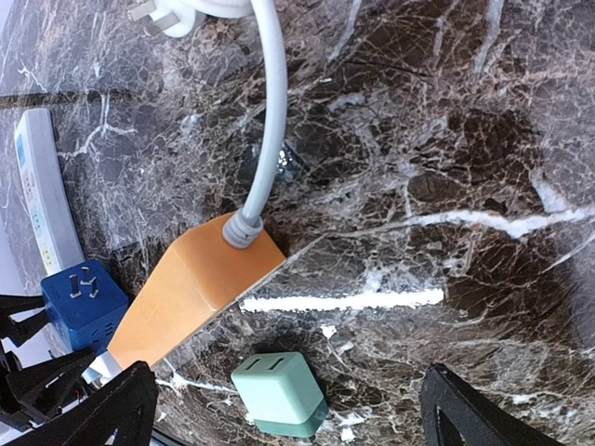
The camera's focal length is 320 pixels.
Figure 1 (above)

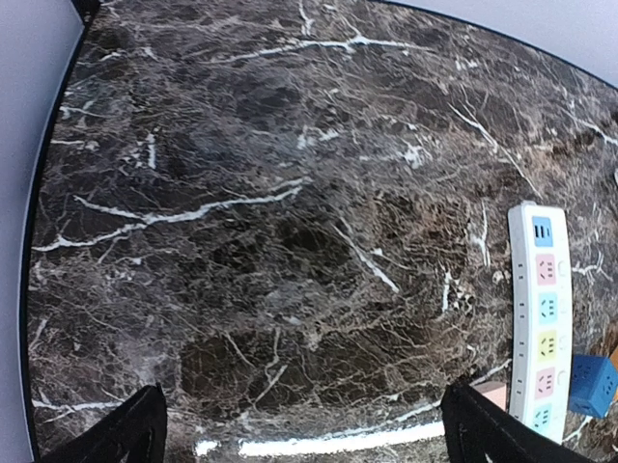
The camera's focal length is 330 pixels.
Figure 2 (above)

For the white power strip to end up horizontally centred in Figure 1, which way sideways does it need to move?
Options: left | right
right
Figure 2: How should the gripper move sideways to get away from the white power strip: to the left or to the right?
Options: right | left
left
